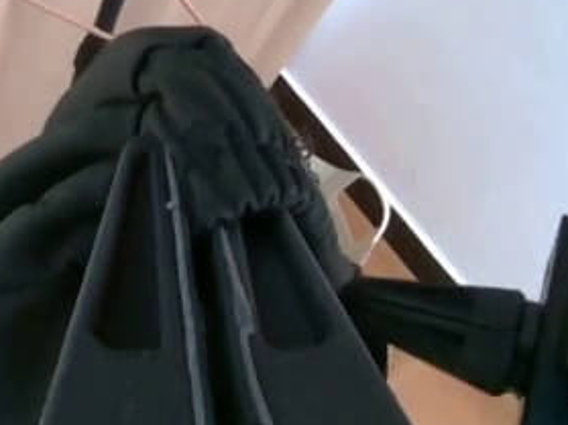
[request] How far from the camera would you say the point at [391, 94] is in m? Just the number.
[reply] 1.64
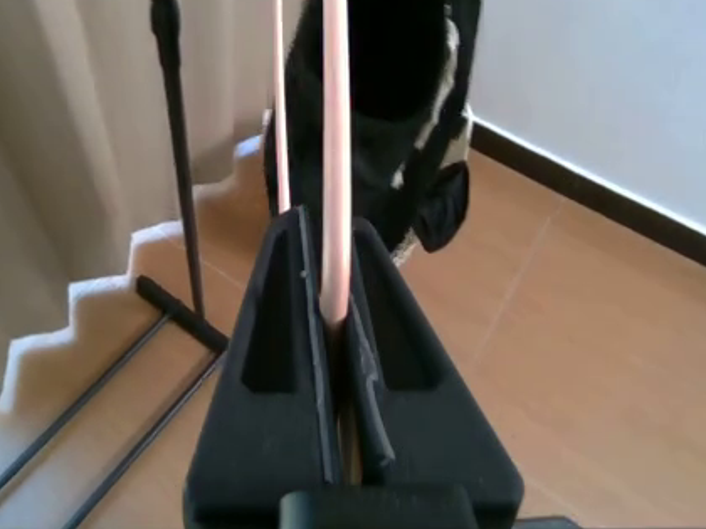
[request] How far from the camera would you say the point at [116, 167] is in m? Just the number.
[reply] 1.13
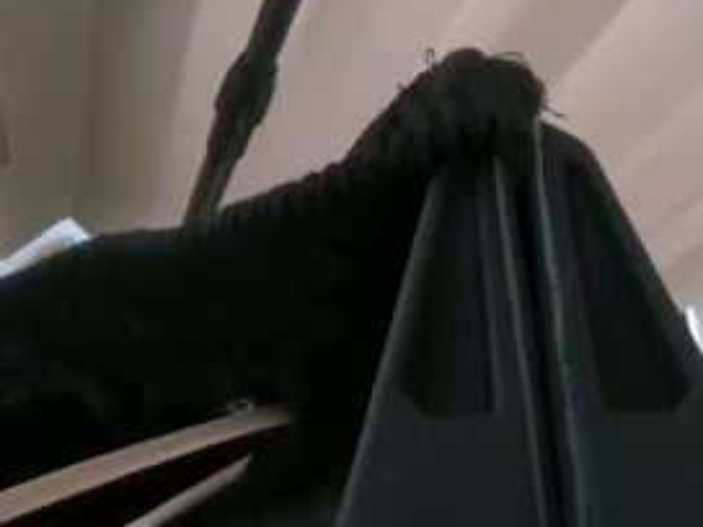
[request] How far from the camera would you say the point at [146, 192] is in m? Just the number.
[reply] 1.09
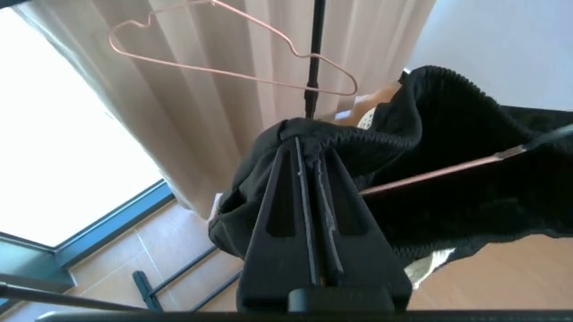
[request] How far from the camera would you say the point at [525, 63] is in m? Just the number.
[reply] 1.17
